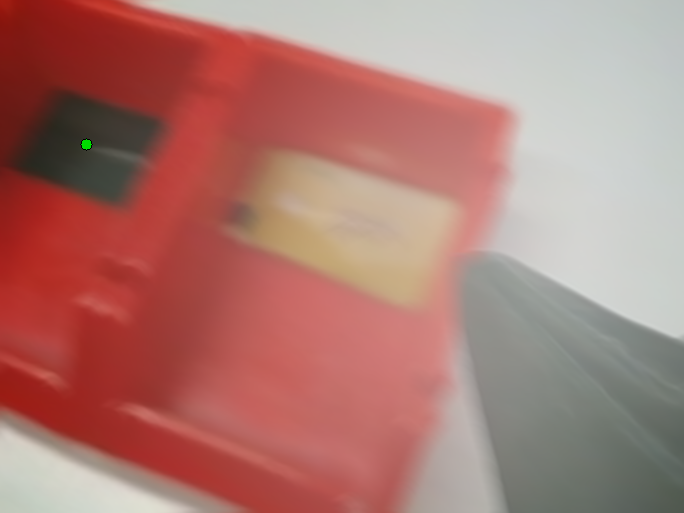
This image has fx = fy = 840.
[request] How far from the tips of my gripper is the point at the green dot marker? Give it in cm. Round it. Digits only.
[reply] 28
